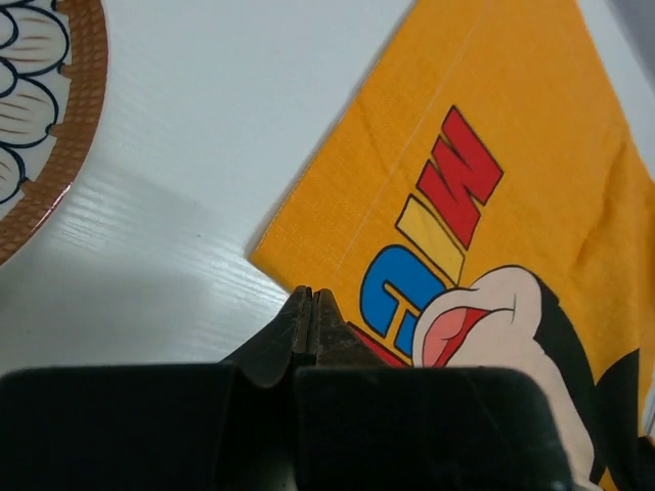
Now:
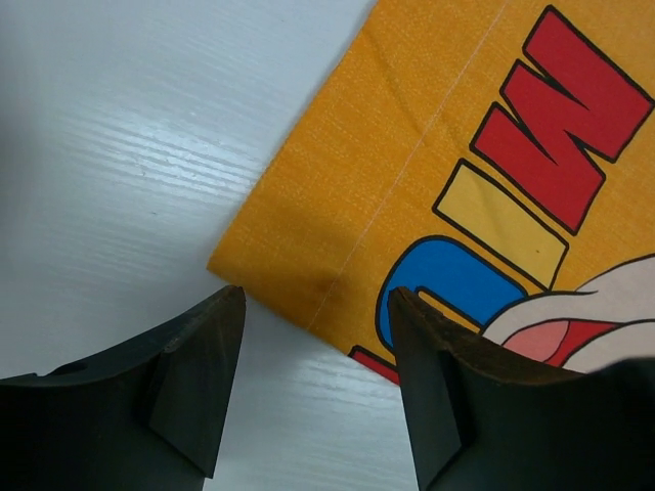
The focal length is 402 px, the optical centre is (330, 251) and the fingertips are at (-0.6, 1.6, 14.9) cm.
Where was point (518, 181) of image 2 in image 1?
[441, 211]
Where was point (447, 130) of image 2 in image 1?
[403, 173]
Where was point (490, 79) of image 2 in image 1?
[426, 144]
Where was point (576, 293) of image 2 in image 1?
[469, 289]
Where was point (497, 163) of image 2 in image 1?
[431, 198]
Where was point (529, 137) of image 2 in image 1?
[445, 184]
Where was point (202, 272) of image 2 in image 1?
[250, 259]
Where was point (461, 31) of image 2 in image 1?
[410, 111]
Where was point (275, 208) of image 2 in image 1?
[300, 215]
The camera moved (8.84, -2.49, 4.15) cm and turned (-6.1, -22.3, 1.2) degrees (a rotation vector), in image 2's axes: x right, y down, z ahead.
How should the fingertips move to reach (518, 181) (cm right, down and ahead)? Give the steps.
Match in image 1: (441, 211)
Lens distortion: small
Without the rotation = (441, 211) rotated by (6.1, 22.3, -1.2) degrees = (644, 148)
Disparity in x = 644 − 518 = 126 px
Pixels from centre = 644 − 330 = 314 px
Depth = (focal length × move right − pixels from centre × move ahead) ÷ disparity = (402 × 8.84 − 314 × 4.15) ÷ 126 = (3553.68 − 1303.1) ÷ 126 = 2250.58 ÷ 126 = 17.9 cm
Right of the camera = (x − centre x) × depth ÷ focal length = (518 − 330) × 17.9 ÷ 402 = 8.4 cm
Down from the camera = (y − centre y) × depth ÷ focal length = (181 − 251) × 17.9 ÷ 402 = -3.1 cm
Offset = (right, down, depth) − fingertips = (8.4, -3.1, 17.9) − (-0.6, 1.6, 14.9) = (9.0, -4.7, 3.0) cm
If I closed now, would that point be between the fingertips? no
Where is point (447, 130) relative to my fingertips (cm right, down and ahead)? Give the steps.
Match in image 1: (403, 173)
Lens distortion: small
Without the rotation = (403, 173) rotated by (6.1, 22.3, -1.2) degrees = (590, 106)
Disparity in x = 590 − 447 = 143 px
Pixels from centre = 590 − 330 = 260 px
Depth = (focal length × move right − pixels from centre × move ahead) ÷ disparity = (402 × 8.84 − 260 × 4.15) ÷ 143 = (3553.68 − 1079) ÷ 143 = 2474.68 ÷ 143 = 17.3 cm
Right of the camera = (x − centre x) × depth ÷ focal length = (447 − 330) × 17.3 ÷ 402 = 5.0 cm
Down from the camera = (y − centre y) × depth ÷ focal length = (130 − 251) × 17.3 ÷ 402 = -5.2 cm
Offset = (right, down, depth) − fingertips = (5.0, -5.2, 17.3) − (-0.6, 1.6, 14.9) = (5.6, -6.8, 2.4) cm
If I closed now, would that point be between the fingertips? no
